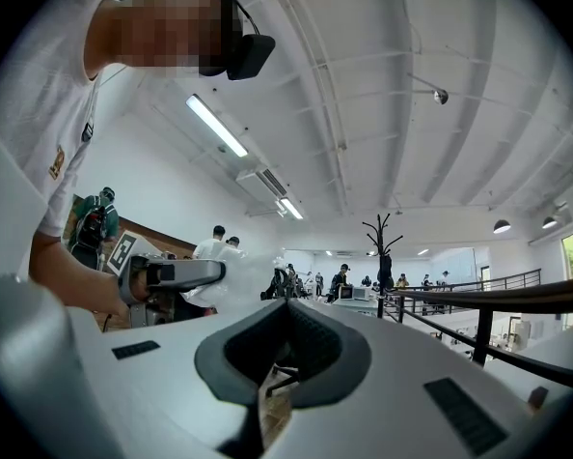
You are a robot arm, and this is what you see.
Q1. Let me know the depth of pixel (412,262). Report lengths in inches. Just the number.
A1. 190.2

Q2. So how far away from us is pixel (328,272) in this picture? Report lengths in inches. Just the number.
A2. 223.2

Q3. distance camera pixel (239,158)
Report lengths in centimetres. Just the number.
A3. 330.0

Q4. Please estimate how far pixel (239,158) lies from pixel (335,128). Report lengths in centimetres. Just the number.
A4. 231.3

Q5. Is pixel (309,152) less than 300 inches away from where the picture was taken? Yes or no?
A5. yes

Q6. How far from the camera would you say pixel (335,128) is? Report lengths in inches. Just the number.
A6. 97.1

